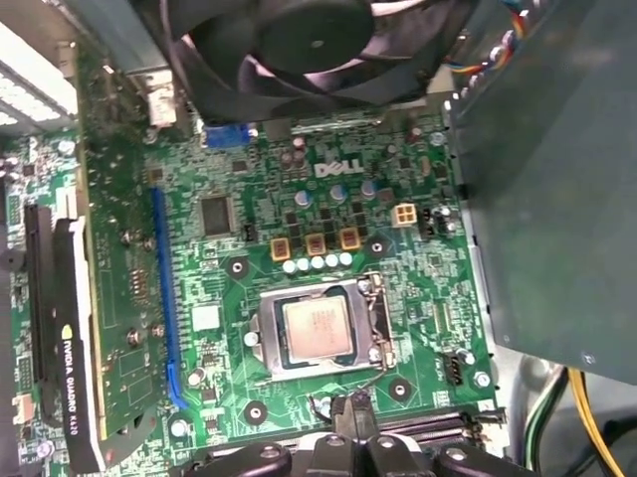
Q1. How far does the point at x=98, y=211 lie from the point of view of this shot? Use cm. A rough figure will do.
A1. 15 cm

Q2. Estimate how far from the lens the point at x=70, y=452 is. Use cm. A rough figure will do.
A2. 13 cm

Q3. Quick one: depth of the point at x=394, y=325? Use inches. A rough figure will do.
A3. 8 in

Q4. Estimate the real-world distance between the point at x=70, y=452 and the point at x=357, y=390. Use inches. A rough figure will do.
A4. 5 in

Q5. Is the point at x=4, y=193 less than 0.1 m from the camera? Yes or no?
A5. No

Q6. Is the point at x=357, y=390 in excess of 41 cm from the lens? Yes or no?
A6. No

